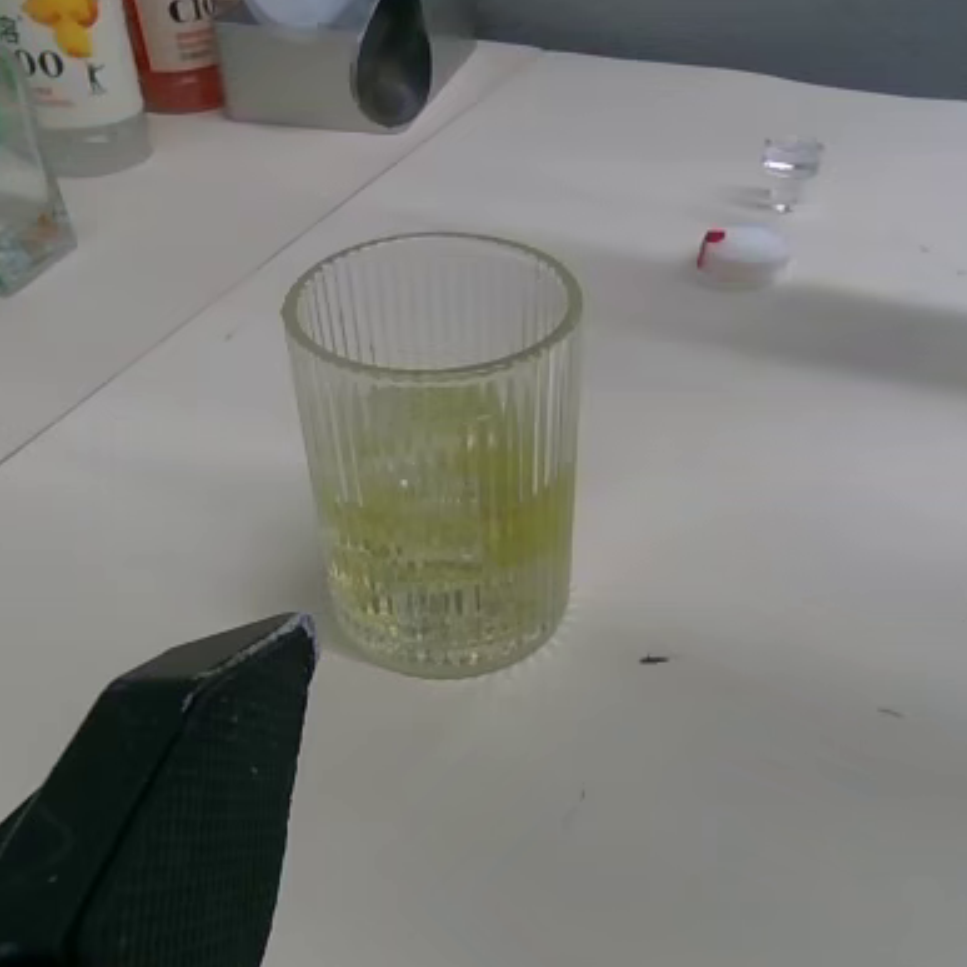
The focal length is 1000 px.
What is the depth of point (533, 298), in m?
0.242
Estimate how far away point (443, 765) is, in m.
0.239
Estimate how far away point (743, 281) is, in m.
0.431
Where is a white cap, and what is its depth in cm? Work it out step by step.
Position in the image: (743, 256)
Edge pixels: (698, 256), (788, 256)
Size in the image = 788 − 698 = 90 px
Real size ≈ 3.9 cm
Depth = focal length × real size / size in the image = 1000 × 3.9 / 90 = 43.3 cm
